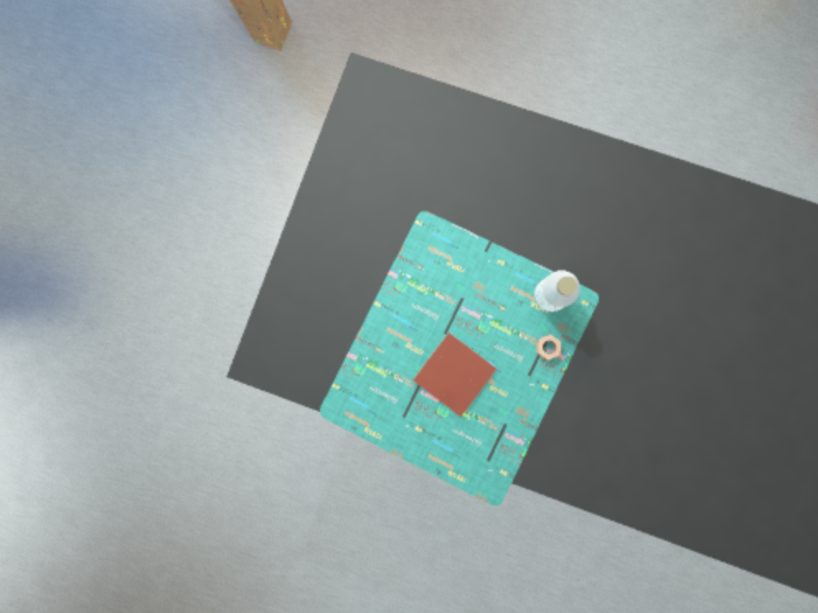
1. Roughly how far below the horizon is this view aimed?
84°.
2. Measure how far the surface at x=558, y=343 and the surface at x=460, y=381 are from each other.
184 mm.
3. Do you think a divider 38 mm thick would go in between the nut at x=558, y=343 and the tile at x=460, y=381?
Yes.
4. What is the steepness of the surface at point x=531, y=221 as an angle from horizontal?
0°.
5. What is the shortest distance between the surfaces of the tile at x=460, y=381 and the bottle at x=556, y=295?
135 mm.
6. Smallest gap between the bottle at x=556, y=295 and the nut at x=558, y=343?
43 mm.
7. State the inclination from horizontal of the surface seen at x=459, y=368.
0°.
